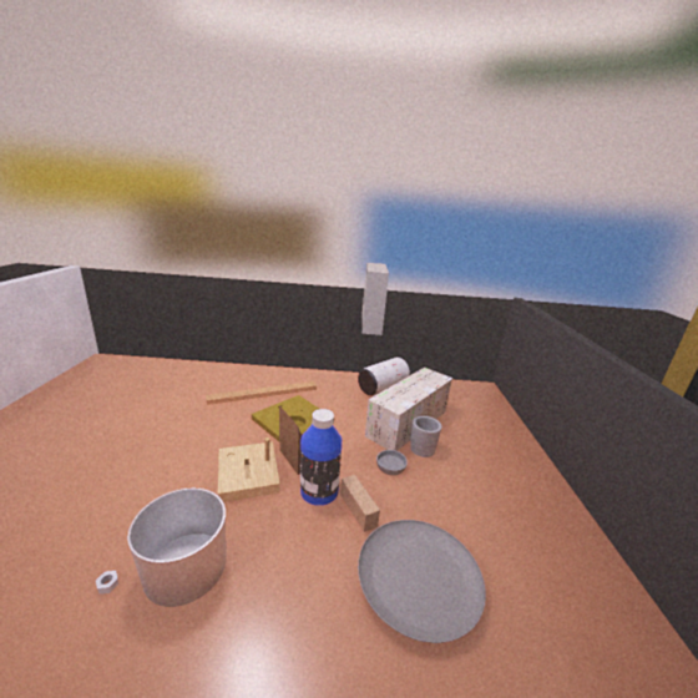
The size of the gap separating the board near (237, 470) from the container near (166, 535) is 53 mm.
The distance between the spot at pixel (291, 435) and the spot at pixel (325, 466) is 104 mm.
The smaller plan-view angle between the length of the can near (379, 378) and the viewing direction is 47 degrees.
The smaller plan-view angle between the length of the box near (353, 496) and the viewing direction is 29 degrees.
